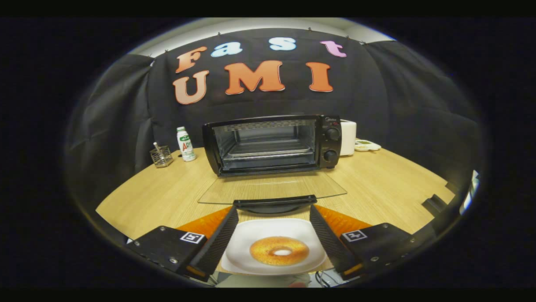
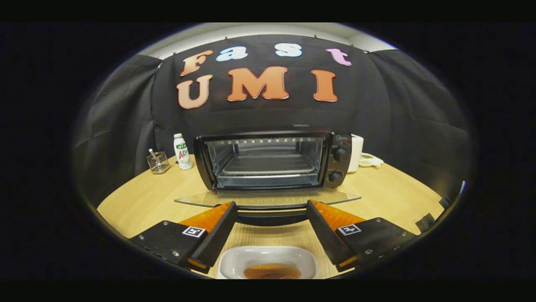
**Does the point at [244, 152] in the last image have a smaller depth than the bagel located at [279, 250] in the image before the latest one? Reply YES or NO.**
NO

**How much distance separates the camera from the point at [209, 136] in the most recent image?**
about 0.281 m

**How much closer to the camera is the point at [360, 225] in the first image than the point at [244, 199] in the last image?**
0.249 m

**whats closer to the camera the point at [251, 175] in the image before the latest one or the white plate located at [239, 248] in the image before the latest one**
the white plate located at [239, 248] in the image before the latest one

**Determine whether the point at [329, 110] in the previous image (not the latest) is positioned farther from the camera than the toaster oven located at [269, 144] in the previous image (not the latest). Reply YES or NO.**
YES

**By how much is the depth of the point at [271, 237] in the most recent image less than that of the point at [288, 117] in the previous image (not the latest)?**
0.136 m

